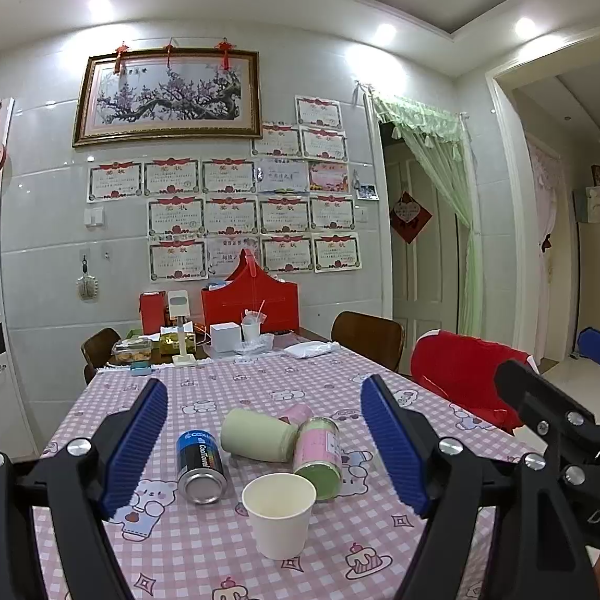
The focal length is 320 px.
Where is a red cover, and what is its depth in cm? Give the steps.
Location: (249, 286)
Opposite edges: (201, 292), (297, 288)
Size in the image = √((297 - 201)² + (292 - 288)²) = 96 px
Physical size ≈ 42.1 cm
Depth = focal length × physical size / size in the image = 320 × 42.1 / 96 = 140.3 cm
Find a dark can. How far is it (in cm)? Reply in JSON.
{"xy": [203, 482], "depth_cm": 35.7}
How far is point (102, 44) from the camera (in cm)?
122.2
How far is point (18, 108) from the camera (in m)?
1.15
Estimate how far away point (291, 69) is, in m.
1.52
